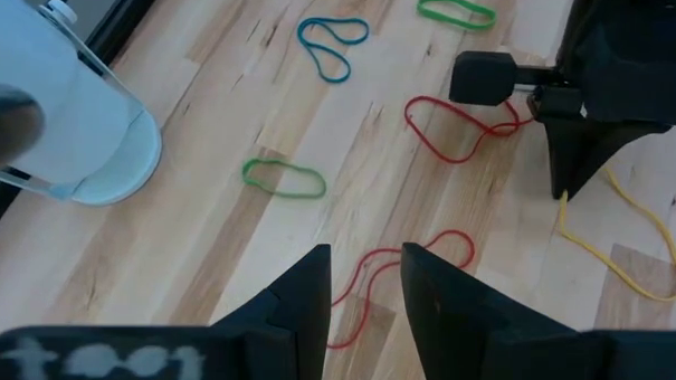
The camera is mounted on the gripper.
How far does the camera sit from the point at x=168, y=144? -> 0.338 metres
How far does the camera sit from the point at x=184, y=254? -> 0.303 metres
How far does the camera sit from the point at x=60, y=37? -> 0.238 metres
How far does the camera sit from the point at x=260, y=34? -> 0.371 metres
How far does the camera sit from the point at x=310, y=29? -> 0.367 metres
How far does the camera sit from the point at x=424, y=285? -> 0.085 metres
